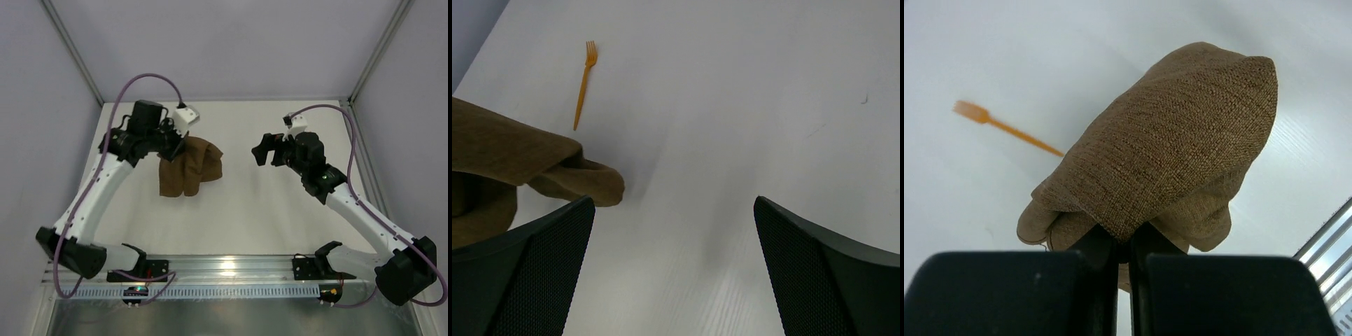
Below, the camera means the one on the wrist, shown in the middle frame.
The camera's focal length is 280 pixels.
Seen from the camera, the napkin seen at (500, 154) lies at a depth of 8.6 inches.
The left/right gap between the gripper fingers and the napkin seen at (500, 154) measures 5.5 inches left.
